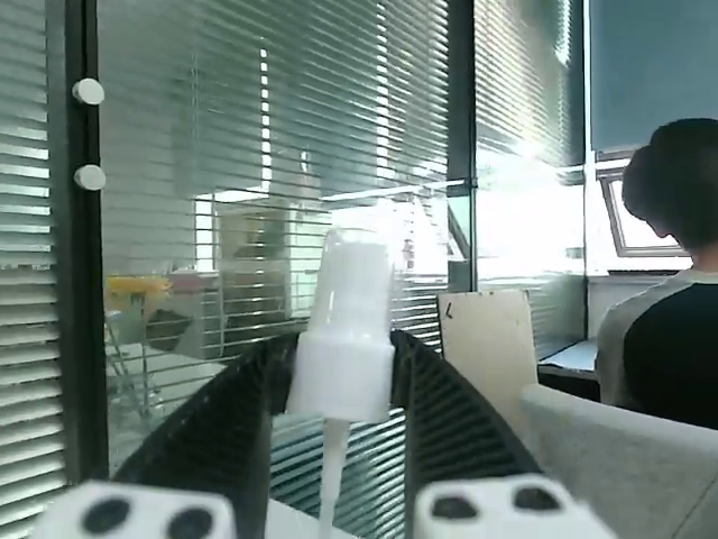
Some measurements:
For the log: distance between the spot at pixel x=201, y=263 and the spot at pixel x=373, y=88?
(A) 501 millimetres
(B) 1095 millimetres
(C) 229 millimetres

A

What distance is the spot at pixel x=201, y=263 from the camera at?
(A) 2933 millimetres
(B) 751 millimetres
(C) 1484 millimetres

B

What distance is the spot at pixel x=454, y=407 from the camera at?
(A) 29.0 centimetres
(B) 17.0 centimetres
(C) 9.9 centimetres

C

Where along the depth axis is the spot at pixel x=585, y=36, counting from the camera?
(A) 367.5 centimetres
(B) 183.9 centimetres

B

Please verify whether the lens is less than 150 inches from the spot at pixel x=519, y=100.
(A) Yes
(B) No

A

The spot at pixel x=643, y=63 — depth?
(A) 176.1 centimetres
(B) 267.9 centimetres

A

